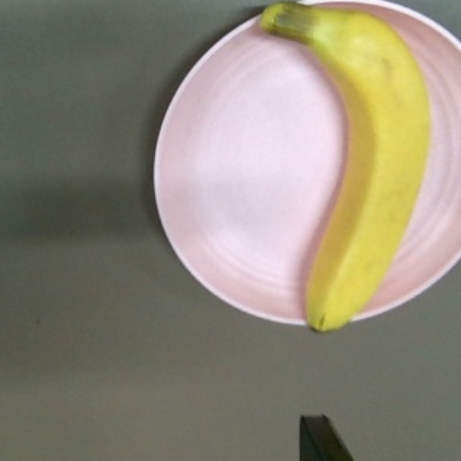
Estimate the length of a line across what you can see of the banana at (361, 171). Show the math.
Real size ≈ 15.6 cm
Edge pixels: (335, 9), (379, 282)
Apparent size = sqrt((379 - 335)^2 + (282 - 9)^2) = 277 px
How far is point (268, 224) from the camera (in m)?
0.356
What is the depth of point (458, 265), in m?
0.371
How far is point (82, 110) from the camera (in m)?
0.345
